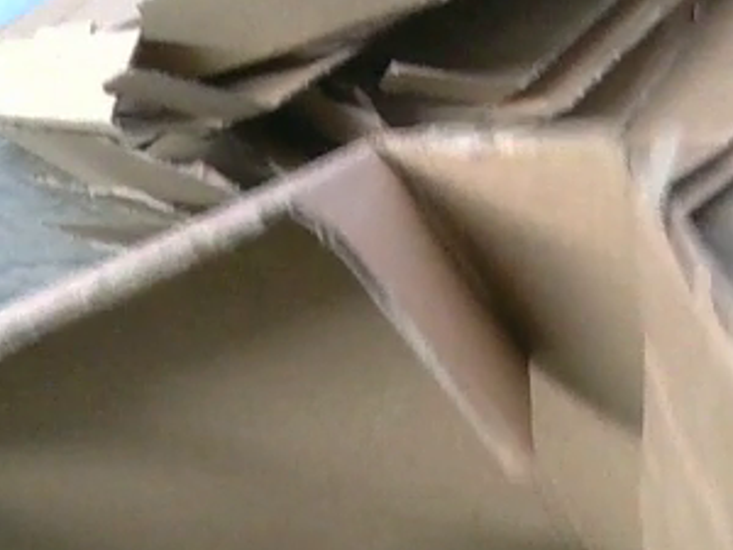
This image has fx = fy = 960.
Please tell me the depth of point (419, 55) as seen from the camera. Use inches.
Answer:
12.7 inches.
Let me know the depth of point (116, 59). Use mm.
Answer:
286 millimeters.
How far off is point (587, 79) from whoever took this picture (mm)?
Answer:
281 millimeters.
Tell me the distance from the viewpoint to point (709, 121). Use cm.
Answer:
27.4 centimeters.
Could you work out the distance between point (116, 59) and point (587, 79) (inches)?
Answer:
5.4 inches.
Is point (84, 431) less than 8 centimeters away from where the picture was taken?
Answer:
No.
